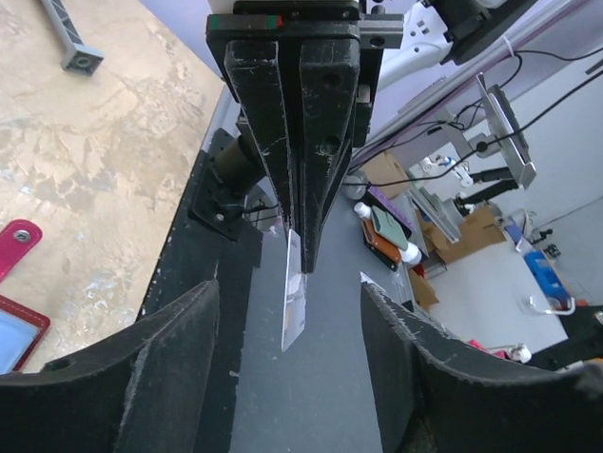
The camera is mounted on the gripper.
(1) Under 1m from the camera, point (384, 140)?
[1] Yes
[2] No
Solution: 1
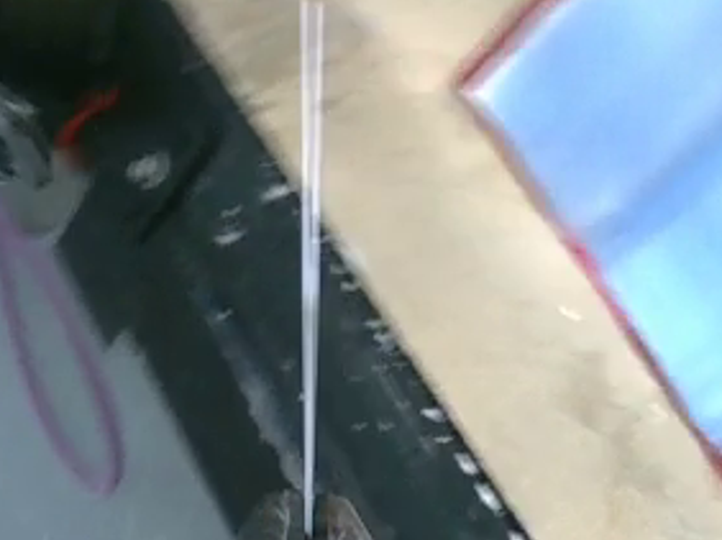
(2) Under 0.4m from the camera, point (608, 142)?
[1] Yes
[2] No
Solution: 1
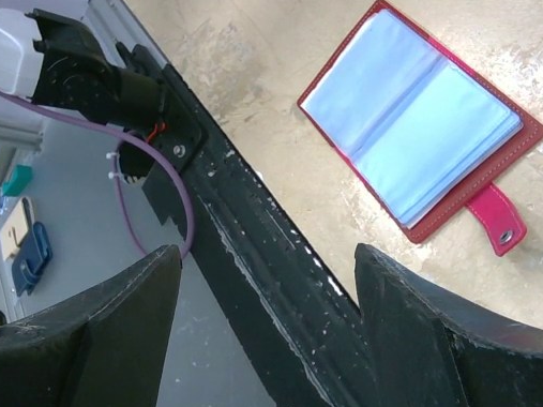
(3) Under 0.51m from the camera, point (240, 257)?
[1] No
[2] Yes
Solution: 2
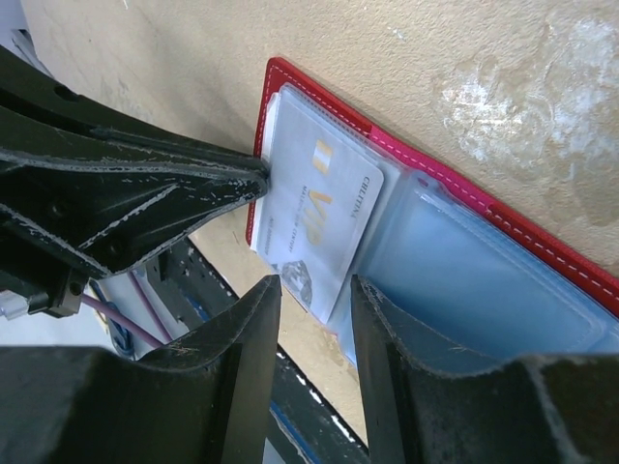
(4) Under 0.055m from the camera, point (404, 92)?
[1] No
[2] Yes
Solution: 1
